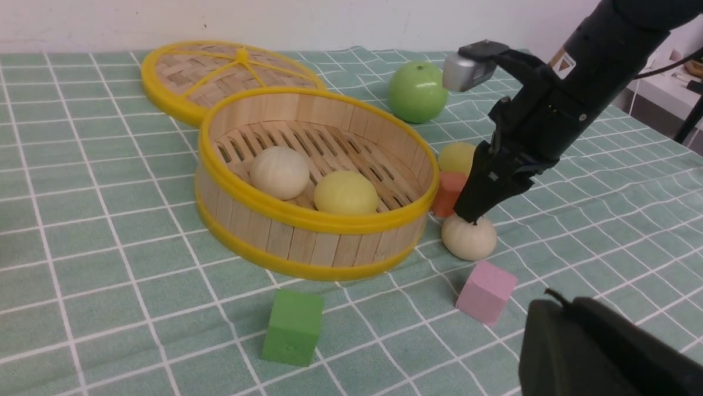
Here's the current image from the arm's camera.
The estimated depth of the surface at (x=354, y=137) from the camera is 0.59 metres.
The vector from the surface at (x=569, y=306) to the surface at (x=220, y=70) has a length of 0.61 metres.
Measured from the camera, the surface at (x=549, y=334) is 0.10 metres away.
